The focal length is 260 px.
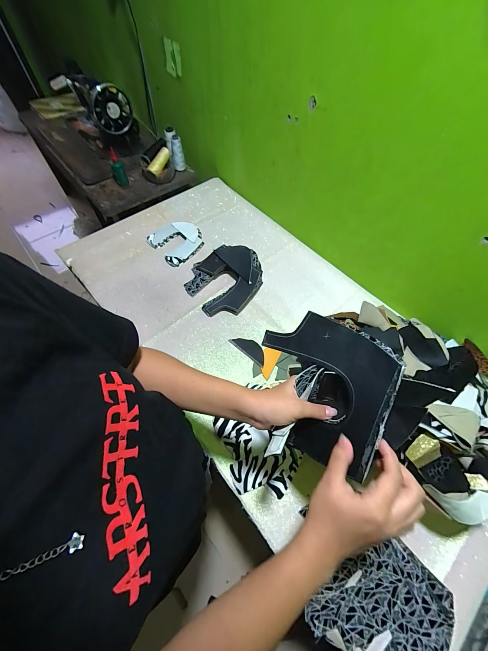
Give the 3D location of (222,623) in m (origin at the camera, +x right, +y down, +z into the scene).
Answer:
(-0.021, 0.294, 0.253)

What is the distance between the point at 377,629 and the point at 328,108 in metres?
0.96

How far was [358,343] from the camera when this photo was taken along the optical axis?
0.970 ft

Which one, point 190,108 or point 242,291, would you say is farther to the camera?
point 190,108

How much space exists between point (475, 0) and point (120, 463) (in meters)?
0.68

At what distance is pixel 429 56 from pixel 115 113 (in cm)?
87.1

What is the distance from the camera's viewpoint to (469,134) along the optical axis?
41.9 centimetres

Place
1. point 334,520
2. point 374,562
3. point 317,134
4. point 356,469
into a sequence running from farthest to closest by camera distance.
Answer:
point 317,134, point 374,562, point 356,469, point 334,520

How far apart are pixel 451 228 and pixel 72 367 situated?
67.3 centimetres

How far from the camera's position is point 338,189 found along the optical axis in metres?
0.69

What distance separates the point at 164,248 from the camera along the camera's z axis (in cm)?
79.2

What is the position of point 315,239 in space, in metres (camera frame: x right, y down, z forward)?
(0.227, -0.271, 0.810)

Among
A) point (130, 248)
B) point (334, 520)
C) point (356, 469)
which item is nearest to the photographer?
point (334, 520)

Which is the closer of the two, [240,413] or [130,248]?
[240,413]

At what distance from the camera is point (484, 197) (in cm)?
45.1

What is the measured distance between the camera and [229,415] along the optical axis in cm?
34.6

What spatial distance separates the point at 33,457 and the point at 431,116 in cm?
70.5

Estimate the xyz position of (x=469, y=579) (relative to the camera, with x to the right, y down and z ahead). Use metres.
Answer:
(0.375, 0.421, 0.426)

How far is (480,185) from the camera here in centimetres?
44.5

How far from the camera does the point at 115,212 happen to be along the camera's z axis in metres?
0.88

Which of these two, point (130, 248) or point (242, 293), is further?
point (130, 248)

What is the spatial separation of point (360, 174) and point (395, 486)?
2.165ft

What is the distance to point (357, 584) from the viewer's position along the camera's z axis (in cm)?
42.4
